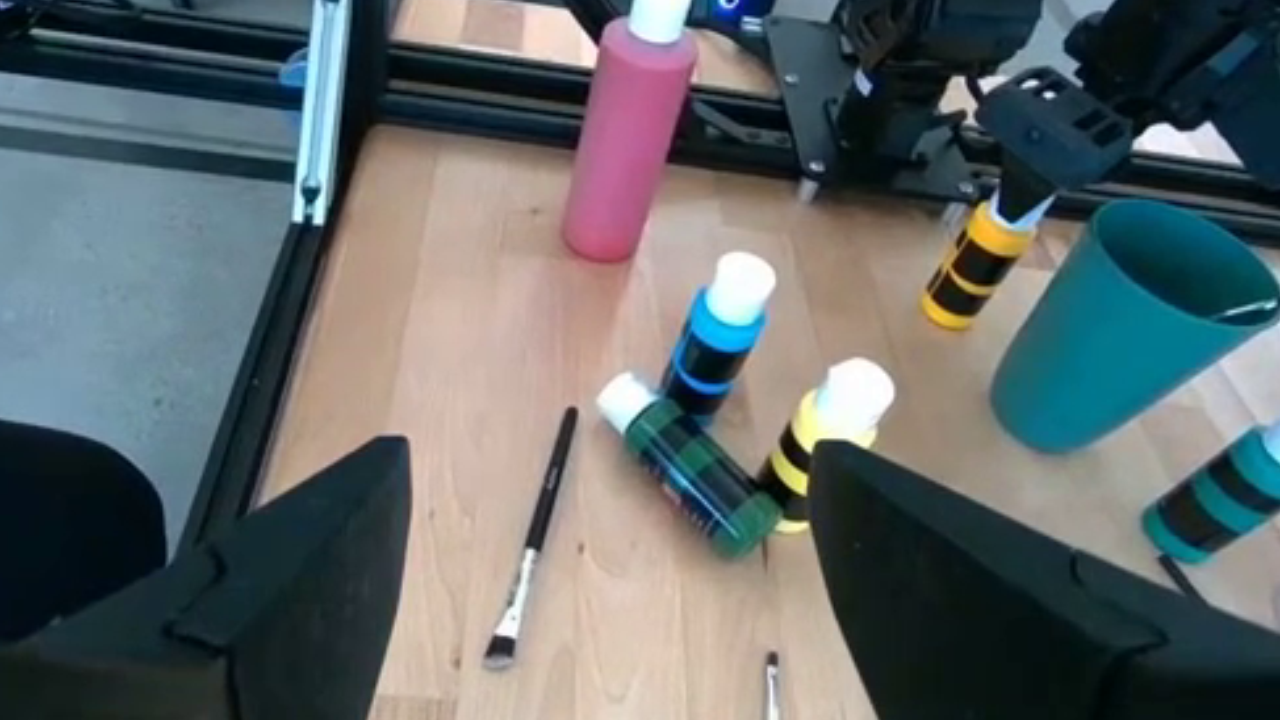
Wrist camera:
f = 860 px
Query: need width of the cup at (1118, 337)
A. 37 millimetres
B. 80 millimetres
Result: B. 80 millimetres
Query: Can you estimate how wide the blue bottle at (729, 311) actually is?
A. 10 millimetres
B. 32 millimetres
C. 18 millimetres
D. 6 millimetres
Result: B. 32 millimetres
Query: In this picture, how far from the camera is the pink bottle at (645, 51)?
A. 792 millimetres
B. 418 millimetres
Result: B. 418 millimetres
